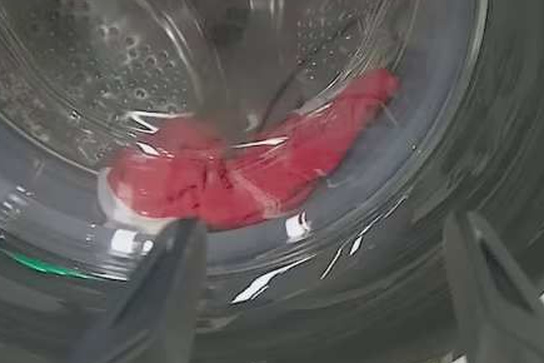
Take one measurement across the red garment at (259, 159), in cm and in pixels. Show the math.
Physical size: about 16.2 cm
Edge pixels: (112, 195), (355, 137)
Size in the image = sqrt((355 - 112)^2 + (195 - 137)^2) = 250 px
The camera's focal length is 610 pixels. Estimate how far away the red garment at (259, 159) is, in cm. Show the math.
Depth = focal length * physical size / size in the image = 610 * 16.2 / 250 = 39.5 cm
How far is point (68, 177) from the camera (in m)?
0.397
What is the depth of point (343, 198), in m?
0.384
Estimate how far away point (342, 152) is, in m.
0.399
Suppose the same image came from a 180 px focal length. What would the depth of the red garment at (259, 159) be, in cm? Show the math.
Depth = focal length * physical size / size in the image = 180 * 16.2 / 250 = 11.7 cm
